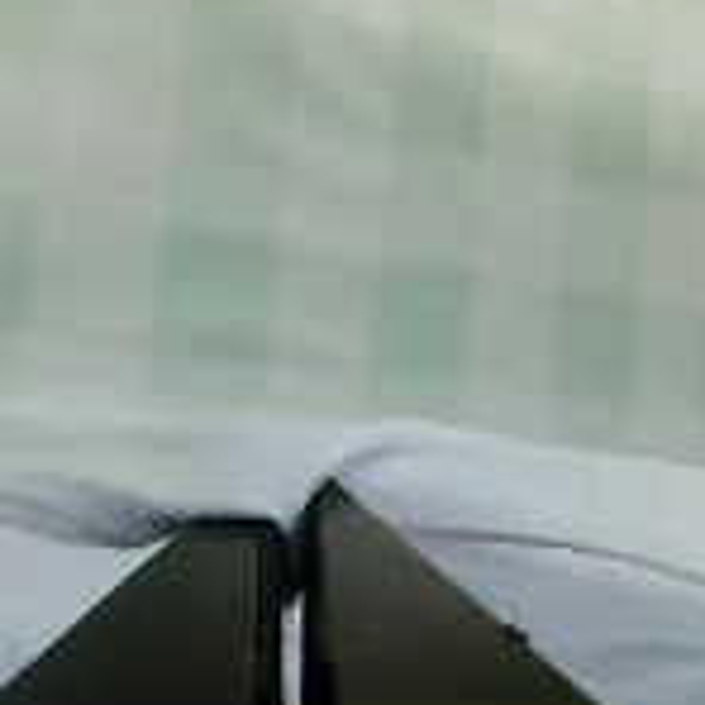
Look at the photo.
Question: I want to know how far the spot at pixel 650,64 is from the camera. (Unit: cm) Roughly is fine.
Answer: 43 cm from the camera.

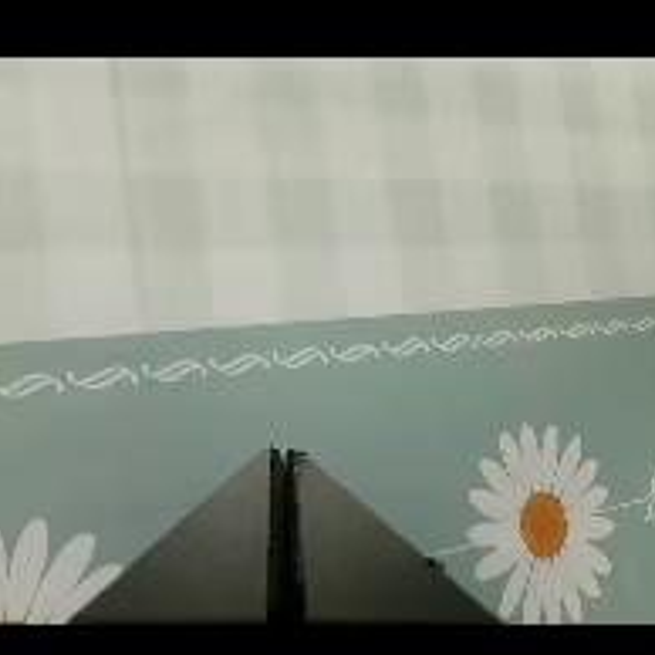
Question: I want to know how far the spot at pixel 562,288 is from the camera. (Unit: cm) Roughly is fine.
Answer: 52 cm from the camera.

